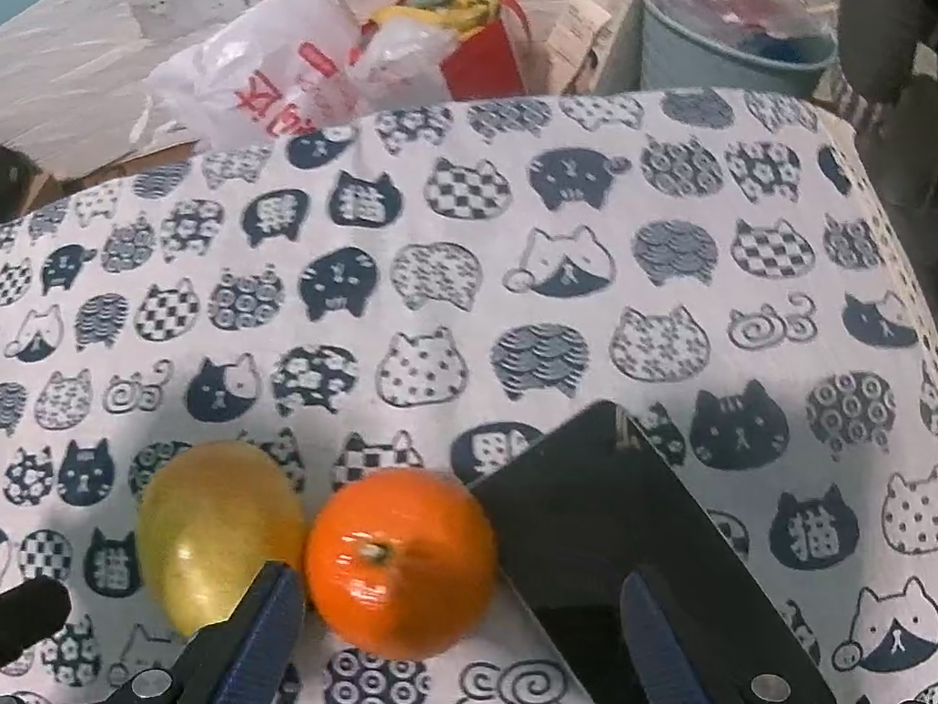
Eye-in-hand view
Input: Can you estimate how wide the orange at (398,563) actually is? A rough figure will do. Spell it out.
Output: six centimetres
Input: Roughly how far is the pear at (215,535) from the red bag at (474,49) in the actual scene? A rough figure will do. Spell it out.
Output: fifty-five centimetres
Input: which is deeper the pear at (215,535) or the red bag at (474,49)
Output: the red bag
